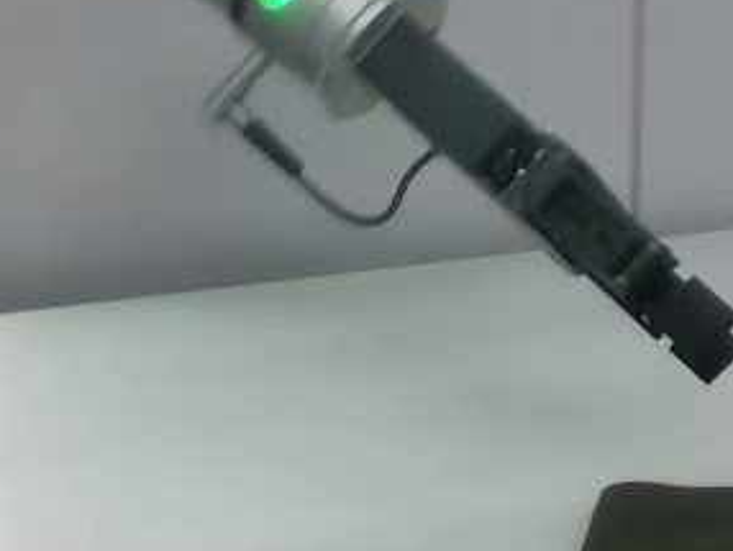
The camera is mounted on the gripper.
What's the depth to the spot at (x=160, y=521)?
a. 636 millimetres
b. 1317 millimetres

a

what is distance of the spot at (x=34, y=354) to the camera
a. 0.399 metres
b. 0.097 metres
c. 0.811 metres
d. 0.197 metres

c

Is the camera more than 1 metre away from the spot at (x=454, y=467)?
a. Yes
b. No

b

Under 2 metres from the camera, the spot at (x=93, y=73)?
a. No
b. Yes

b

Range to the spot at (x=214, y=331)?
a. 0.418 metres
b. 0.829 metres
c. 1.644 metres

b

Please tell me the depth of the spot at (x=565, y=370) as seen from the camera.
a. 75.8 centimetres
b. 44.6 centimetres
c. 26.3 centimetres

a

